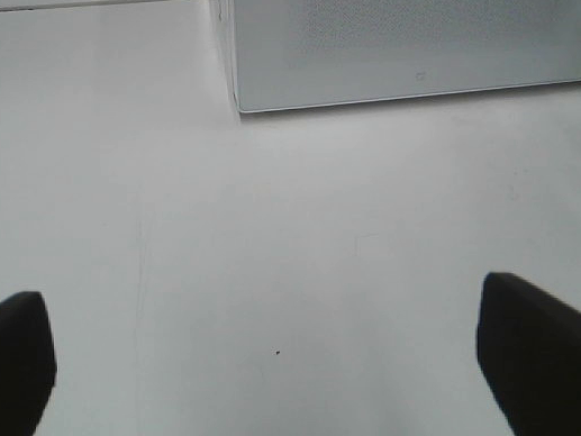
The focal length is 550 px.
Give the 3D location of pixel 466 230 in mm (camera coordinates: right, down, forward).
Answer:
(141, 10, 455)

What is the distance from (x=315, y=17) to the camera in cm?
45.1

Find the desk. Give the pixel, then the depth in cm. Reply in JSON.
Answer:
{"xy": [247, 211], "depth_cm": 46.4}

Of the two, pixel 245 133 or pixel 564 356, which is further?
pixel 245 133

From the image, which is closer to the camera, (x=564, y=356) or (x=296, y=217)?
(x=564, y=356)

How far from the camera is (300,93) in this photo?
51.0 cm

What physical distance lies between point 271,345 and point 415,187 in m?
0.19

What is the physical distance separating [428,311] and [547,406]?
0.31 metres

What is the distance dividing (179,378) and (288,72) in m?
0.27

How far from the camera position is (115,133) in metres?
0.52

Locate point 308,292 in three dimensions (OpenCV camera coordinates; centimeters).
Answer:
(1.3, 5.5, 41.6)

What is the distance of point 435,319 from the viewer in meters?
0.41

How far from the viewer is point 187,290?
41.5cm

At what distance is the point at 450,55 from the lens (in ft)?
1.68

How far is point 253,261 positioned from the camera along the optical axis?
1.419 ft

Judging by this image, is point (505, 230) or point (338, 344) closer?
point (338, 344)

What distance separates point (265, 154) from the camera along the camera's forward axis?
50.6cm

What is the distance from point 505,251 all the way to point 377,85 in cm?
19.0
